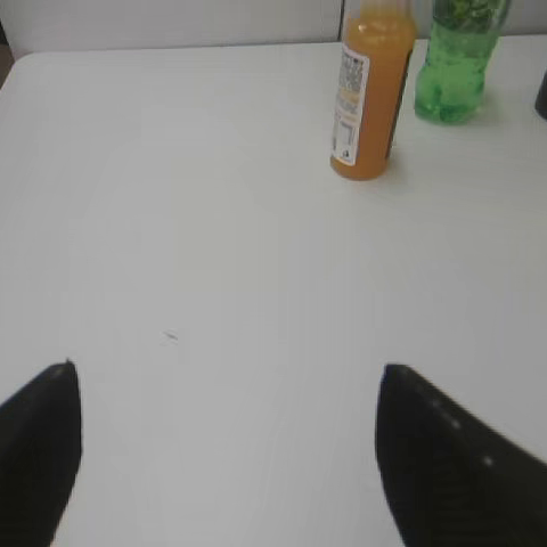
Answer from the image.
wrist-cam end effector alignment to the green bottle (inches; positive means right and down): [7.6, -3.5]
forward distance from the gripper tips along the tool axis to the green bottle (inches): 15.2
